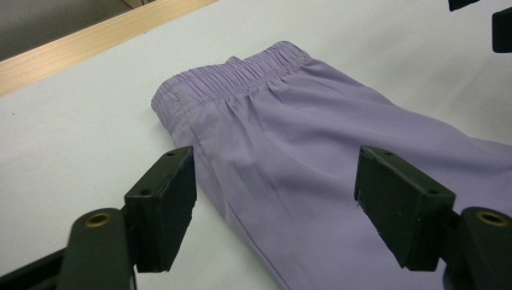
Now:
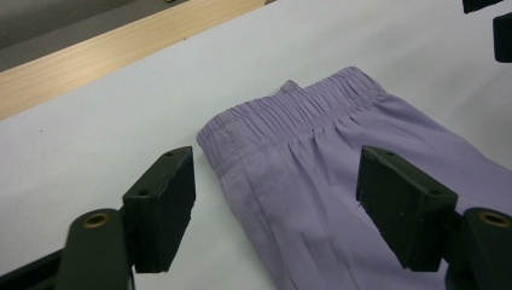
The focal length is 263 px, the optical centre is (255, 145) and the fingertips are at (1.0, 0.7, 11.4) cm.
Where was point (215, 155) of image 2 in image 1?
[166, 114]
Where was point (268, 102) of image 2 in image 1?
[209, 69]
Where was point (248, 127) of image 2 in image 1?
[190, 88]
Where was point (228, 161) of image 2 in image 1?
[175, 116]
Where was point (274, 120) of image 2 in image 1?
[214, 82]
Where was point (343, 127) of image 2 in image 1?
[274, 86]
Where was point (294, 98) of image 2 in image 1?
[233, 67]
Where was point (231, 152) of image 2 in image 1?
[177, 109]
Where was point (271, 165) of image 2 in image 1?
[209, 115]
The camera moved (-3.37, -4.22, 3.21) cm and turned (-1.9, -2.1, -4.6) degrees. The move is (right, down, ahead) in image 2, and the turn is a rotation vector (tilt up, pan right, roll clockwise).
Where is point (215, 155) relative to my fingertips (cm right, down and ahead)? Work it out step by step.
Match in image 1: (166, 114)
Lens distortion: small
Without the rotation = (166, 114) rotated by (1.9, 2.1, 4.6) degrees = (179, 99)
Disparity in y = 99 - 155 = -56 px
Pixels from centre = 99 - 145 = -46 px
Depth = (focal length · move down - pixels from centre · move ahead) / disparity = (263 · (-4.22) - (-46) · 3.21) / (-56) = (-1109.86 - (-147.66)) / (-56) = -962.2 / (-56) = 17.2 cm
Right of the camera = (x - centre x) · depth / focal length = (215 - 255) · 17.2 / 263 = -2.6 cm
Down from the camera = (y - centre y) · depth / focal length = (155 - 145) · 17.2 / 263 = 0.7 cm
From the fingertips = (right, down, depth) - fingertips = (-2.6, 0.7, 17.2) - (1.0, 0.7, 11.4) = (-3.6, 0.0, 5.8) cm
Is that point where the fingertips would close? no
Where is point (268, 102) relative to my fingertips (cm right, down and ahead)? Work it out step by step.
Match in image 1: (209, 69)
Lens distortion: small
Without the rotation = (209, 69) rotated by (1.9, 2.1, 4.6) degrees = (225, 57)
Disparity in y = 57 - 102 = -45 px
Pixels from centre = 57 - 145 = -88 px
Depth = (focal length · move down - pixels from centre · move ahead) / disparity = (263 · (-4.22) - (-88) · 3.21) / (-45) = (-1109.86 - (-282.48)) / (-45) = -827.38 / (-45) = 18.4 cm
Right of the camera = (x - centre x) · depth / focal length = (268 - 255) · 18.4 / 263 = 0.9 cm
Down from the camera = (y - centre y) · depth / focal length = (102 - 145) · 18.4 / 263 = -3.0 cm
From the fingertips = (right, down, depth) - fingertips = (0.9, -3.0, 18.4) - (1.0, 0.7, 11.4) = (-0.1, -3.7, 7.0) cm
Is that point where the fingertips would close? no
